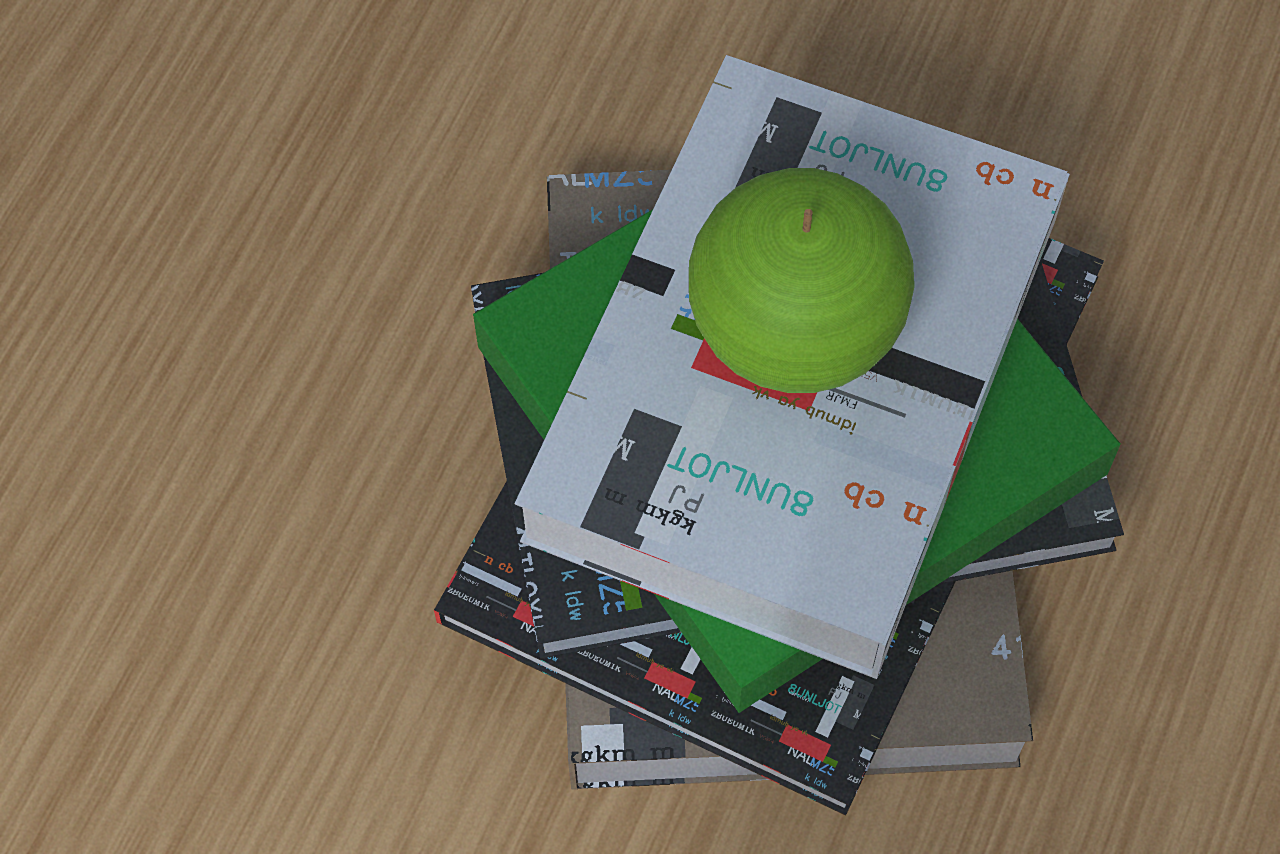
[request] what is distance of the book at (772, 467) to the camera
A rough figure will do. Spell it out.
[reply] seventy-six centimetres
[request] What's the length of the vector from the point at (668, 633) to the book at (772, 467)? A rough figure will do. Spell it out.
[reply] nine centimetres
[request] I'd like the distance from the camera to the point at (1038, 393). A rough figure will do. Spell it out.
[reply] eighty-one centimetres
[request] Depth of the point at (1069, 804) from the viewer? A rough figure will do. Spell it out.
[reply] eighty-four centimetres
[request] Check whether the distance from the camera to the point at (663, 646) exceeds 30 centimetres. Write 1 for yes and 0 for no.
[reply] 1
